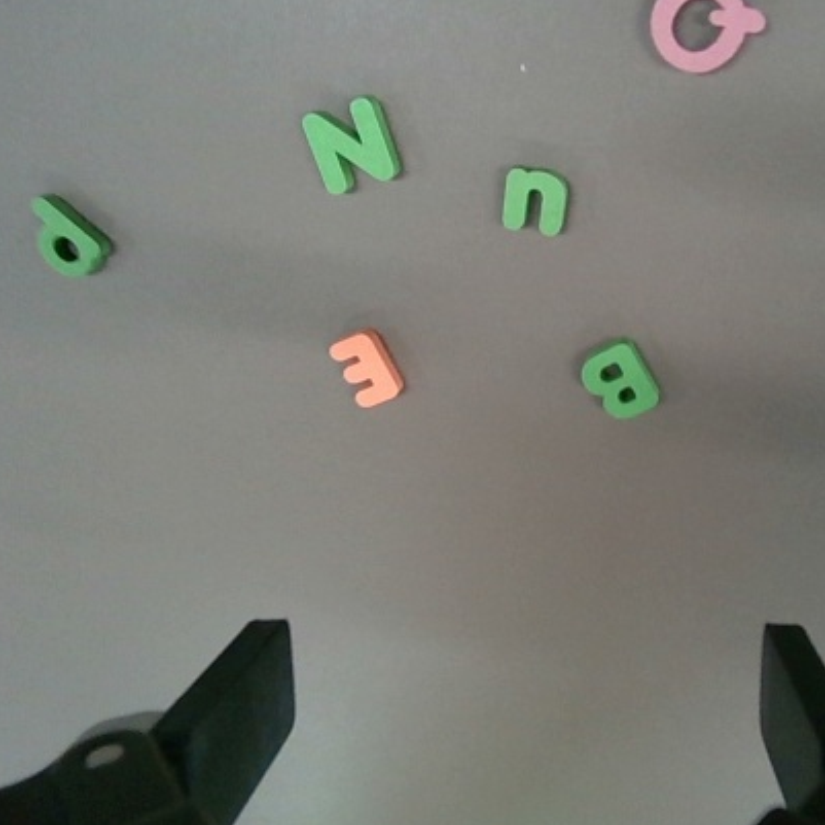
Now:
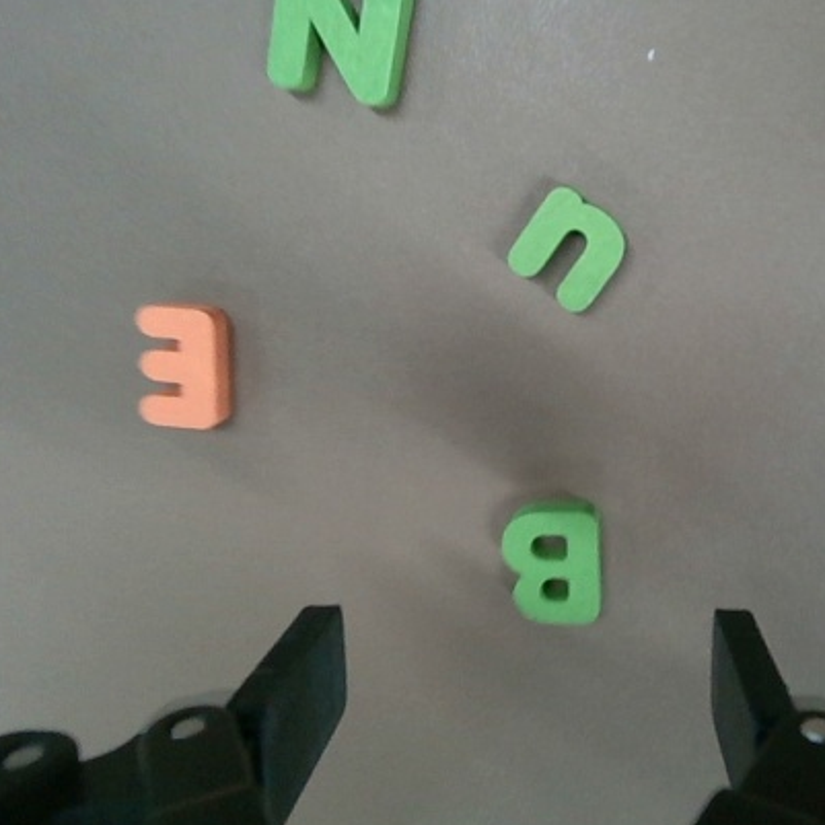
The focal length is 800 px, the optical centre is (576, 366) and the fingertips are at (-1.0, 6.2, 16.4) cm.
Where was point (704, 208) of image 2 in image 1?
[598, 137]
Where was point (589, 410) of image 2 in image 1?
[594, 284]
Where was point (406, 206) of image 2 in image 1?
[436, 222]
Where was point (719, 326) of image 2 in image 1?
[641, 200]
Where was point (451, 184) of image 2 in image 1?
[453, 197]
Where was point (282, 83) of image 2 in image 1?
[338, 191]
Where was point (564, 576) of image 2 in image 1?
[627, 385]
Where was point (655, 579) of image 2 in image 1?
[683, 362]
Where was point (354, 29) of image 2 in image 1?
[359, 143]
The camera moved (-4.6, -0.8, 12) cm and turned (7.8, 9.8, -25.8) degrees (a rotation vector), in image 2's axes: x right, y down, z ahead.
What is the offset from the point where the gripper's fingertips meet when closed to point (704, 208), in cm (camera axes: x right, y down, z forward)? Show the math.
In image 1: (598, 137)
Lens distortion: small
Corrected for the turn = (598, 137) rotated by (-7.8, -9.8, 25.8) degrees = (538, 249)
Parallax in x = 538 - 704 = -166 px
Pixels from centre = 538 - 576 = -38 px
Depth = (focal length * move right - pixels from centre * move ahead) / parallax = (800 * (-4.6) - (-38) * 12) / (-166) = (-3680 - (-456)) / (-166) = -3224 / (-166) = 19.4 cm
Right of the camera = (x - centre x) * depth / focal length = (704 - 576) * 19.4 / 800 = 3.1 cm
Down from the camera = (y - centre y) * depth / focal length = (208 - 366) * 19.4 / 800 = -3.8 cm
Offset = (right, down, depth) - fingertips = (3.1, -3.8, 19.4) - (-1.0, 6.2, 16.4) = (4.1, -10.0, 3.0) cm
Between the fingers? no
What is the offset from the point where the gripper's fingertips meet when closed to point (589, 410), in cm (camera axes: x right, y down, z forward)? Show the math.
In image 1: (594, 284)
Lens distortion: small
Corrected for the turn = (594, 284) rotated by (-7.8, -9.8, 25.8) degrees = (471, 375)
Parallax in x = 471 - 589 = -118 px
Pixels from centre = 471 - 576 = -105 px
Depth = (focal length * move right - pixels from centre * move ahead) / parallax = (800 * (-4.6) - (-105) * 12) / (-118) = (-3680 - (-1260)) / (-118) = -2420 / (-118) = 20.5 cm
Right of the camera = (x - centre x) * depth / focal length = (589 - 576) * 20.5 / 800 = 0.3 cm
Down from the camera = (y - centre y) * depth / focal length = (410 - 366) * 20.5 / 800 = 1.1 cm
Offset = (right, down, depth) - fingertips = (0.3, 1.1, 20.5) - (-1.0, 6.2, 16.4) = (1.3, -5.1, 4.1) cm
Between the fingers? no
